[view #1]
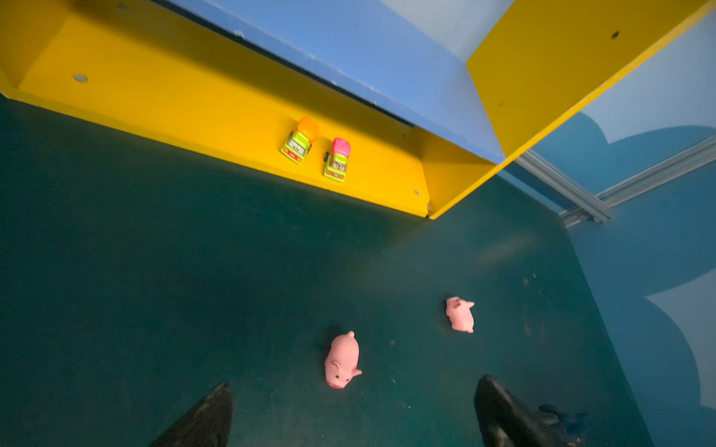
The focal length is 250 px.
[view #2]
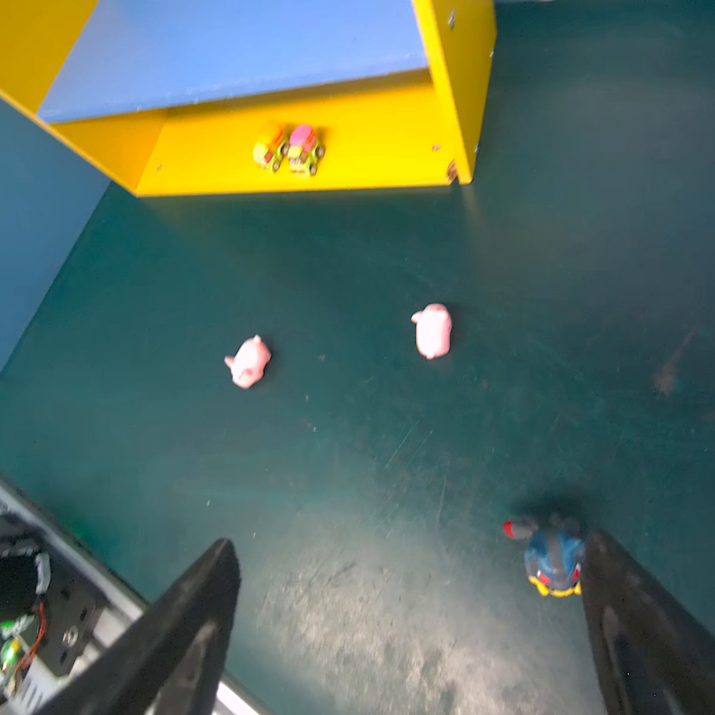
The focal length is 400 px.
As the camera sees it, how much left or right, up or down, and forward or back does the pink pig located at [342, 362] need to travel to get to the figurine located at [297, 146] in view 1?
left by 5.7 centimetres, up by 21.2 centimetres and forward by 6.4 centimetres
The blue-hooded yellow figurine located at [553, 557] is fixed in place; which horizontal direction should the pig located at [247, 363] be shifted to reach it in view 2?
right
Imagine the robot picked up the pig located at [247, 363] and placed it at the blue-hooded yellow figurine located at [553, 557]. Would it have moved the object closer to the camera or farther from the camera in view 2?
closer
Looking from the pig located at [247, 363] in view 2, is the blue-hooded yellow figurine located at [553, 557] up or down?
down
